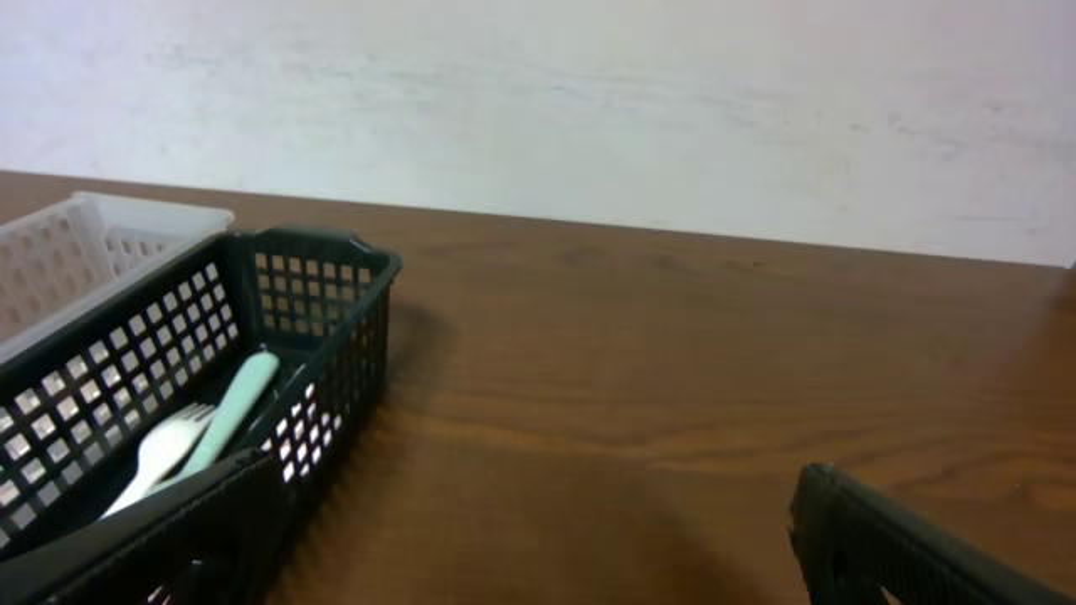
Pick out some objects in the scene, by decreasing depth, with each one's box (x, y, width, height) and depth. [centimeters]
white plastic basket: [0, 192, 234, 171], 35.3 cm
mint green utensil: [151, 351, 128, 141], 34.7 cm
white fork: [103, 403, 112, 115], 29.2 cm
black plastic basket: [0, 227, 400, 375], 26.0 cm

